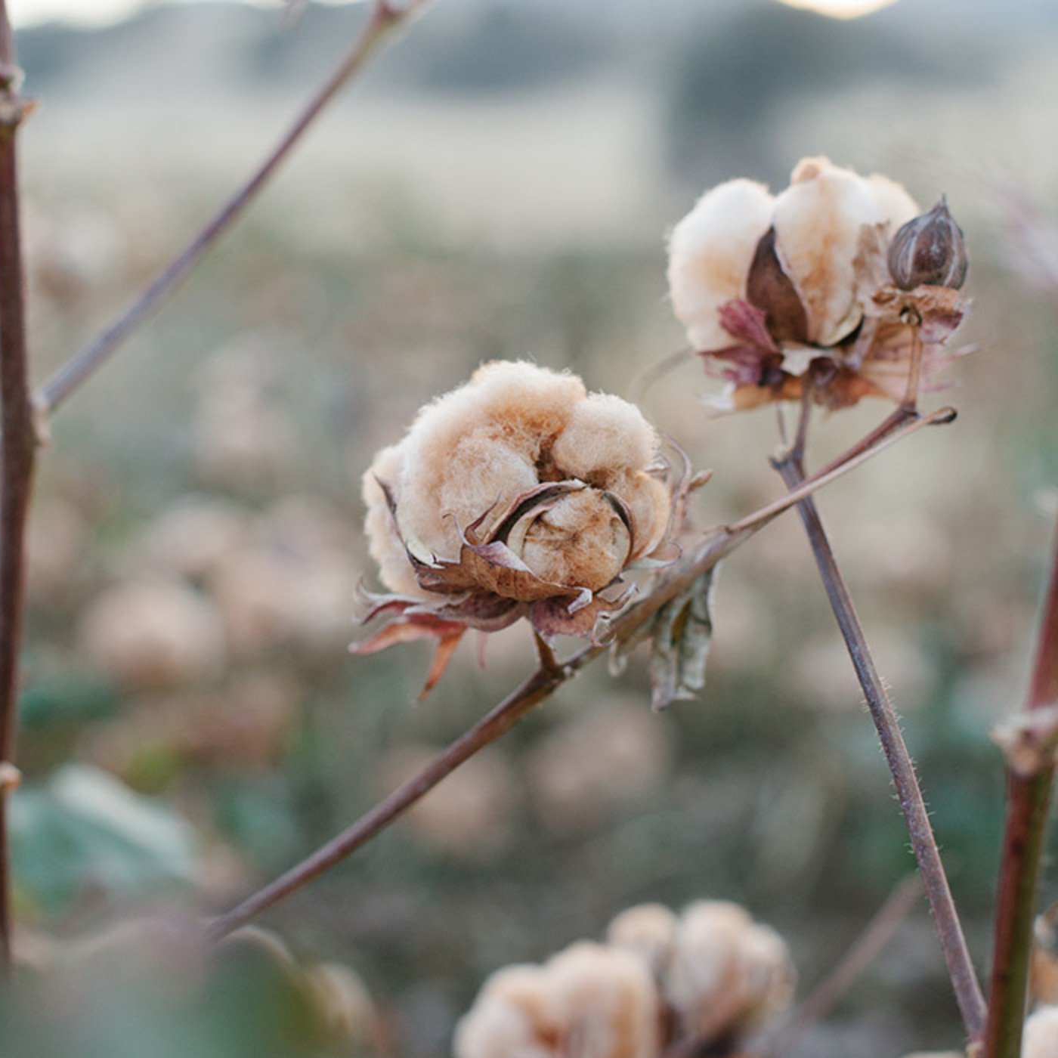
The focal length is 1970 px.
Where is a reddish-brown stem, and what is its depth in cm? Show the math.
Position in the image: (10, 479)
Endpoints: (3, 0), (3, 943)
Size in the image = 943 - 0 = 943 px
True size ≈ 22.5 cm
Depth = focal length × true size / size in the image = 1970 × 22.5 / 943 = 47.0 cm
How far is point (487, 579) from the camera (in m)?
0.38
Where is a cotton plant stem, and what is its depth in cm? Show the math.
Position in the image: (511, 711)
Endpoints: (211, 938), (922, 426)
Size in the image = √((922 - 211)² + (938 - 426)²) = 876 px
True size ≈ 17.1 cm
Depth = focal length × true size / size in the image = 1970 × 17.1 / 876 = 38.5 cm
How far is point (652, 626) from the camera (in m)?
0.40
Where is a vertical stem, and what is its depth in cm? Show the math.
Position in the image: (898, 763)
Endpoints: (797, 453), (981, 1029)
Size in the image = √((981 - 797)² + (1029 - 453)²) = 605 px
True size ≈ 11.0 cm
Depth = focal length × true size / size in the image = 1970 × 11.0 / 605 = 35.8 cm
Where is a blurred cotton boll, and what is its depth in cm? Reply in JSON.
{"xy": [562, 1033], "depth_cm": 53.0}
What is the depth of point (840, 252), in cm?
40.1
